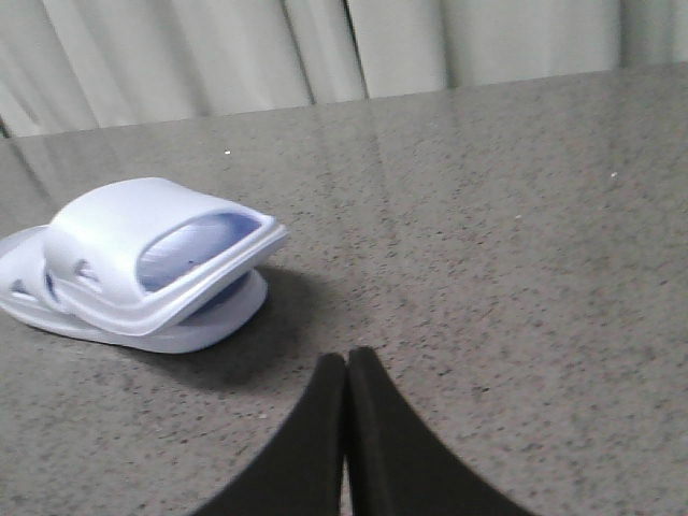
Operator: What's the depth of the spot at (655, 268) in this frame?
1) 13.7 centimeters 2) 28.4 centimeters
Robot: 2)
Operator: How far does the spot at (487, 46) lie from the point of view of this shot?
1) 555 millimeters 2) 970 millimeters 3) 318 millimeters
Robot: 1)
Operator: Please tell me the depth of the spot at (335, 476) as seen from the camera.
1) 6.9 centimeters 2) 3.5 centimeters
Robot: 1)
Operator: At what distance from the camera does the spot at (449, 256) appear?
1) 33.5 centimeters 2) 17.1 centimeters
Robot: 1)
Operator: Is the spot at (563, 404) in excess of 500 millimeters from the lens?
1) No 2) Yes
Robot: 1)
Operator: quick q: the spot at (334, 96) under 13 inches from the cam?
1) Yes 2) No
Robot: 2)
